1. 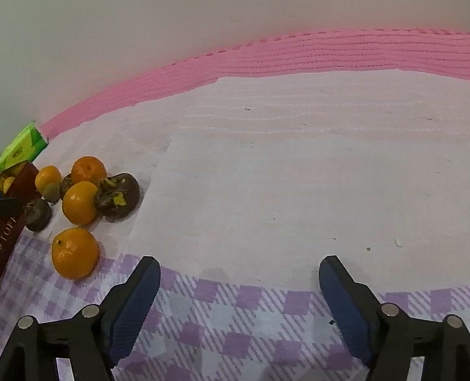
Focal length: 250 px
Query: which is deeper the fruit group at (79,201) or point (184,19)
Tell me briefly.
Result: Probably point (184,19).
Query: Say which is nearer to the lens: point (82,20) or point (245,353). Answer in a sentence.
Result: Point (245,353) sits closer.
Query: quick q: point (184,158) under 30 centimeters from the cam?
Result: yes
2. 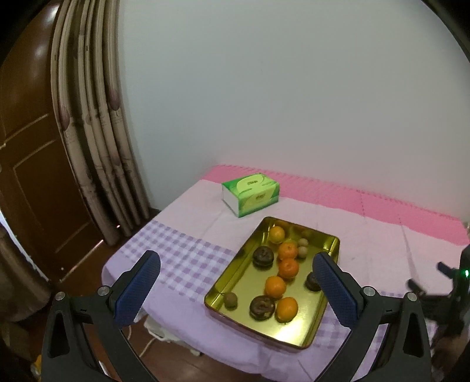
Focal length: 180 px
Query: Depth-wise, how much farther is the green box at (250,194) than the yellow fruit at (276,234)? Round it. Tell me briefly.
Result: By about 8 centimeters.
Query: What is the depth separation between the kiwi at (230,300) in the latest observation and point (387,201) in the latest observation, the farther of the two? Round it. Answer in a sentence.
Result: Depth difference is 21 centimeters.
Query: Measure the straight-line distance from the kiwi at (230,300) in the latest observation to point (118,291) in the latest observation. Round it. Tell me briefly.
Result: About 24 centimeters apart.
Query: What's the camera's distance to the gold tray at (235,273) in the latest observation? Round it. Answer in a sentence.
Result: I'd estimate 32 centimeters.
